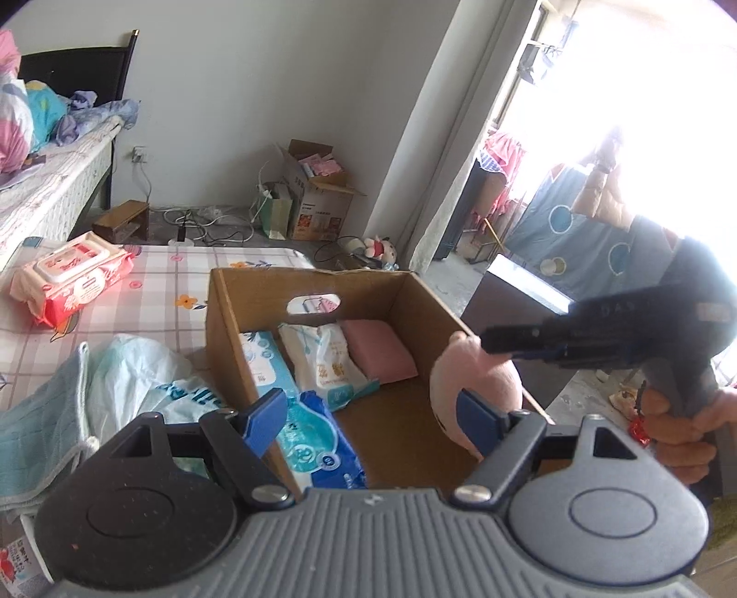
the point at (442, 123) depth (meters): 1.49
the checked tablecloth at (152, 294) depth (meters): 0.43
the point at (579, 392) depth (meters): 1.57
the point at (408, 29) depth (meters): 1.33
the point at (362, 145) depth (meters): 1.70
the point at (235, 340) depth (meters): 0.27
